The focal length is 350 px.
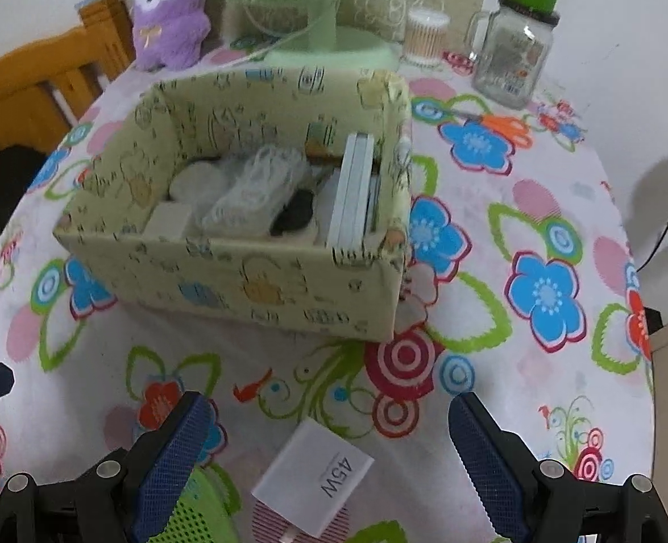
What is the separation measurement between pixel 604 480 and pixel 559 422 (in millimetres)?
69

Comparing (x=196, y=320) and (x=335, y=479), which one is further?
(x=196, y=320)

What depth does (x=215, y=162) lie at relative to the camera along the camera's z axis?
0.294 meters

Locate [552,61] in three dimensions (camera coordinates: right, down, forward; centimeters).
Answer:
(34.3, -34.2, 40.0)

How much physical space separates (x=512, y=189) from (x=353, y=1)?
1.202 feet

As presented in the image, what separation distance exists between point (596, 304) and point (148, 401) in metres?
0.358

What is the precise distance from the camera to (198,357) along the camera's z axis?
22.0cm

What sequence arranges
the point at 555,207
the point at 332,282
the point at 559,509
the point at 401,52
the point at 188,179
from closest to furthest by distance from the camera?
the point at 559,509 < the point at 332,282 < the point at 188,179 < the point at 555,207 < the point at 401,52

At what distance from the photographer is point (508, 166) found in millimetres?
308

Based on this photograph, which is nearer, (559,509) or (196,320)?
(559,509)

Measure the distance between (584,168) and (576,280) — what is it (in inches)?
6.65

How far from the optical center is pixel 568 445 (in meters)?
0.183

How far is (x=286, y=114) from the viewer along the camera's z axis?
243 mm

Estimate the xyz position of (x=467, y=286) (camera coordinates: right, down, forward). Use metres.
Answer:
(0.097, 0.010, 0.243)

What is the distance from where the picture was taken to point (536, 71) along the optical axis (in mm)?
305

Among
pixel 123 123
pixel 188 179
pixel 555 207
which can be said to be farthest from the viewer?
pixel 555 207

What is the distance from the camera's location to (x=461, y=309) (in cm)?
23.5

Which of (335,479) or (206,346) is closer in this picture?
(335,479)

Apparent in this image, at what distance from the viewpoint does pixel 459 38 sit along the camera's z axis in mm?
417

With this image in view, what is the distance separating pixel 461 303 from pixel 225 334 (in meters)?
0.166

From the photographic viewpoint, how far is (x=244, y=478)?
0.182 metres

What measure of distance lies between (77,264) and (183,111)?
166mm

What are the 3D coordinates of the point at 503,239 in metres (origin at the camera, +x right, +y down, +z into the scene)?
(0.140, -0.029, 0.265)
